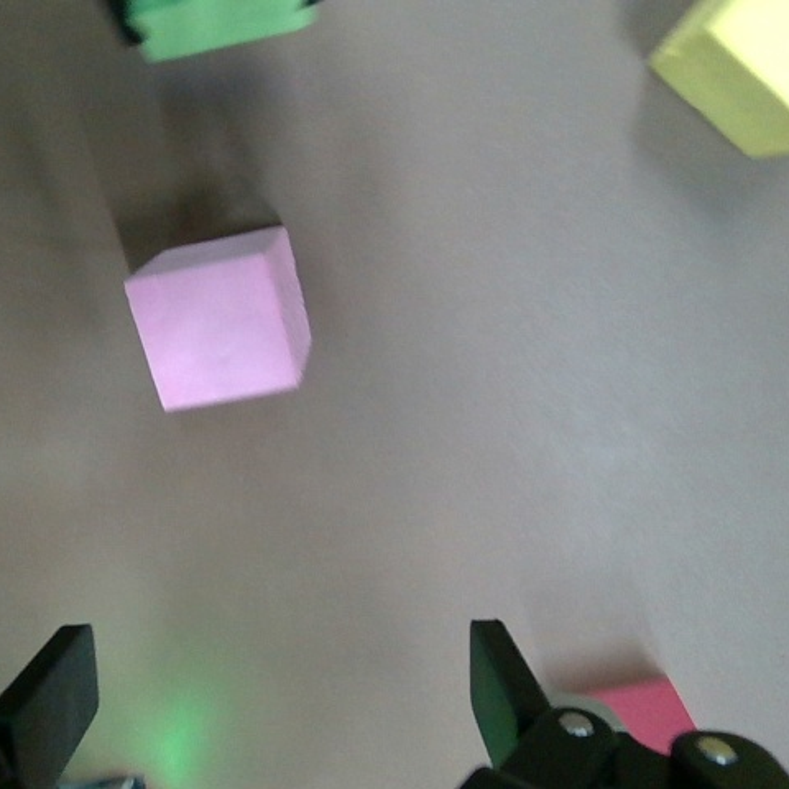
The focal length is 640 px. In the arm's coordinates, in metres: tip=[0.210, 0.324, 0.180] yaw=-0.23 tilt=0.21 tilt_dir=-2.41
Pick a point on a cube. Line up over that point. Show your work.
Cube: at (758, 64)
Going straight down, the gripper lands at: (345, 407)
Error right in the image: about 0.155 m
Error up in the image: about 0.152 m
Image right, in the arm's axes = (cos(yaw), sin(yaw)) = (cos(-0.23), sin(-0.23)) = (0.974, -0.228)
Image up, in the arm's axes = (-sin(yaw), cos(yaw)) = (0.228, 0.974)
Move = error right * image right + error up * image up = 0.155 * (0.974, -0.228) + 0.152 * (0.228, 0.974) = (0.186, 0.113) m
Goal = tip + move = (0.210, 0.324) + (0.186, 0.113) = (0.396, 0.437) m
Distance to move = sqrt(0.186^2 + 0.113^2) = 0.218 m
Lined up to begin with (within 0.02 m)? 0.218 >= 0.02, so no
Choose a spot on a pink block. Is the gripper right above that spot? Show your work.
Pink block: at (217, 304)
Going straight down, the gripper lands at: (345, 407)
Error right in the image: about -0.049 m
Error up in the image: about 0.065 m
Image right, in the arm's axes = (cos(yaw), sin(yaw)) = (cos(-0.23), sin(-0.23)) = (0.974, -0.228)
Image up, in the arm's axes = (-sin(yaw), cos(yaw)) = (0.228, 0.974)
Move = error right * image right + error up * image up = -0.049 * (0.974, -0.228) + 0.065 * (0.228, 0.974) = (-0.033, 0.074) m
Goal = tip + move = (0.210, 0.324) + (-0.033, 0.074) = (0.177, 0.398) m
Distance to move = sqrt((-0.033)^2 + 0.074^2) = 0.081 m
Lined up (within 0.02 m)? 0.081 >= 0.02, so no
